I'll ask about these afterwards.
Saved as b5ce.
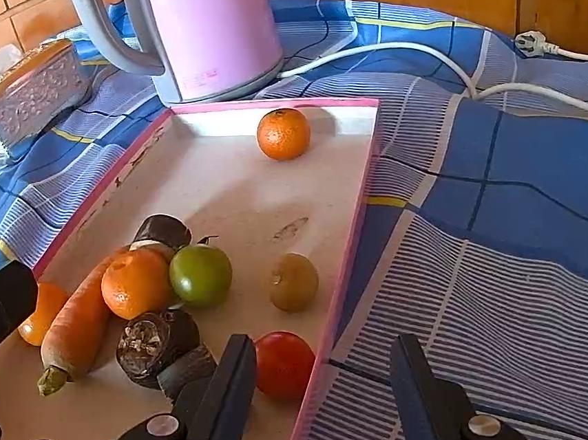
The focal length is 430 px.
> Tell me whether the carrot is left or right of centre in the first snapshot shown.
left
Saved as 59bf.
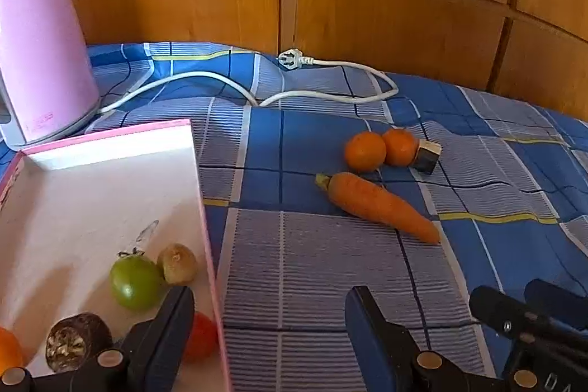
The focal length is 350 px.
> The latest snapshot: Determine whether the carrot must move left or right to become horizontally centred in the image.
left
